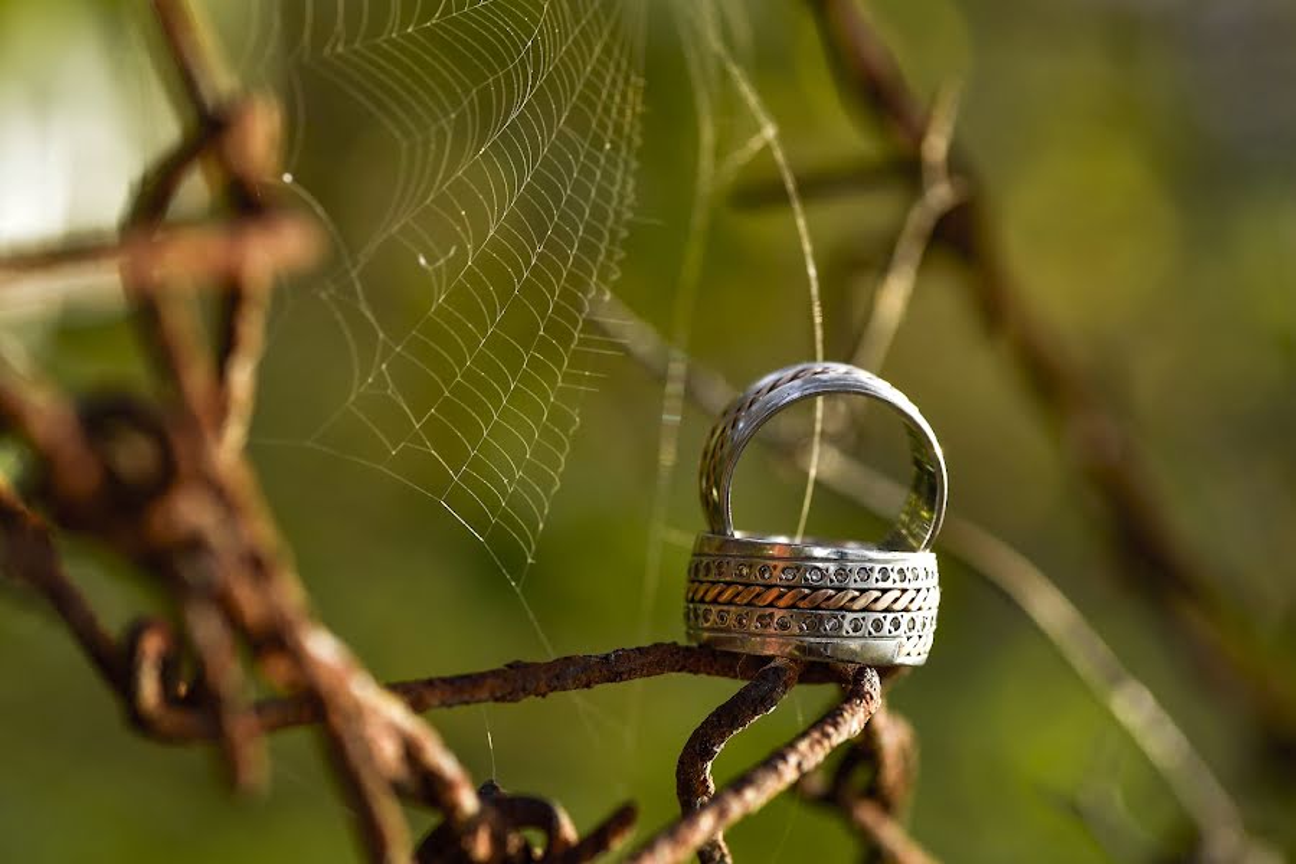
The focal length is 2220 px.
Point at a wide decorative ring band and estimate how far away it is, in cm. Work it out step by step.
Location: (810, 386)
Edge pixels: (717, 424), (945, 473)
Size in the image = √((945 − 717)² + (473 − 424)²) = 233 px
Actual size ≈ 2.0 cm
Depth = focal length × actual size / size in the image = 2220 × 2.0 / 233 = 19.1 cm
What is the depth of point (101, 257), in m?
0.132
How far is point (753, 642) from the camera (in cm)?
18.5
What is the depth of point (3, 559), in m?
0.143
